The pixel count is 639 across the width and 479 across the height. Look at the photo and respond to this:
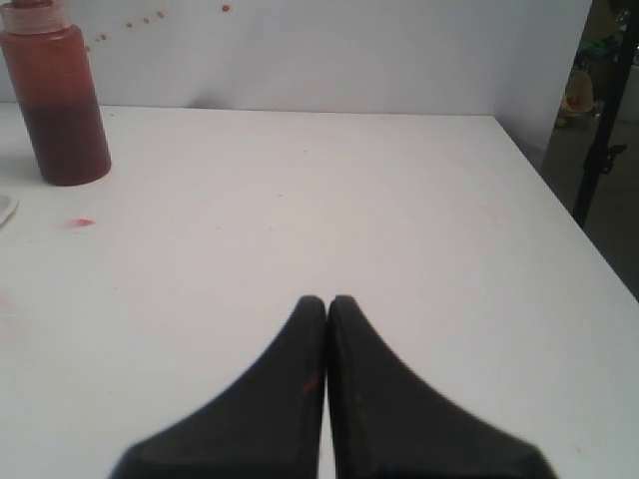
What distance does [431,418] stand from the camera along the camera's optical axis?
0.214ft

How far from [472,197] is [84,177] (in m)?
0.41

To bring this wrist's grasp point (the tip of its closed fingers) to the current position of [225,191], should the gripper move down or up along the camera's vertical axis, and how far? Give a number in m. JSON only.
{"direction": "up", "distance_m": 0.063}

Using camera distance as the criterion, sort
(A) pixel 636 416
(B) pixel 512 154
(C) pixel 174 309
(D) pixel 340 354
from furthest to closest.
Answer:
(B) pixel 512 154
(C) pixel 174 309
(A) pixel 636 416
(D) pixel 340 354

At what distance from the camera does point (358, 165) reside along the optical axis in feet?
1.88

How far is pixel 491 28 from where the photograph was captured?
63.5cm

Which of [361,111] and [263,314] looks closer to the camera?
[263,314]

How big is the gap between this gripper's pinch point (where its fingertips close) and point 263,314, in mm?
252

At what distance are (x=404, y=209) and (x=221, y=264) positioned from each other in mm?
194

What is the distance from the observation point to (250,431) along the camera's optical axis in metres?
0.06

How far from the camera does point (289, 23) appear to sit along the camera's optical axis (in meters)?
0.64

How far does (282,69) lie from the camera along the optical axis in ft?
2.21

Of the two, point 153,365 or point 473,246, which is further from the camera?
point 473,246

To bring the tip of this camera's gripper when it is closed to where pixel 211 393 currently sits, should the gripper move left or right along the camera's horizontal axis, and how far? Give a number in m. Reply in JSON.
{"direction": "left", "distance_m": 0.068}

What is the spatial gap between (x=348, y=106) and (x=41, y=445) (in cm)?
54.9

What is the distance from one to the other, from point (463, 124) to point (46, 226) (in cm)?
52.5

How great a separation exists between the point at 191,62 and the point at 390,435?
674mm

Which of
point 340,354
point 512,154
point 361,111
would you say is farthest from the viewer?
point 361,111

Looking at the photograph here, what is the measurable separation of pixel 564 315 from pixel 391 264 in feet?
0.45

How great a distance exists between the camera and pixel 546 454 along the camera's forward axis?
28.2 cm

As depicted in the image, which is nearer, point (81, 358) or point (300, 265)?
point (81, 358)

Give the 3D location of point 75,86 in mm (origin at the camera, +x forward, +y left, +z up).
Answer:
(475, 233, 127)

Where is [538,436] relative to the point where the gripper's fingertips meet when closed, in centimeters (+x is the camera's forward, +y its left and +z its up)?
(17.1, -12.7, -9.4)

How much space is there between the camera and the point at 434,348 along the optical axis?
13.54 inches

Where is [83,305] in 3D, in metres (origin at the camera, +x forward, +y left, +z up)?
(0.367, 0.174, -0.064)

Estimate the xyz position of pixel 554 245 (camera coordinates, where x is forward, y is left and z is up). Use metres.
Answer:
(0.453, -0.215, -0.025)

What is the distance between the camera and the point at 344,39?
649mm
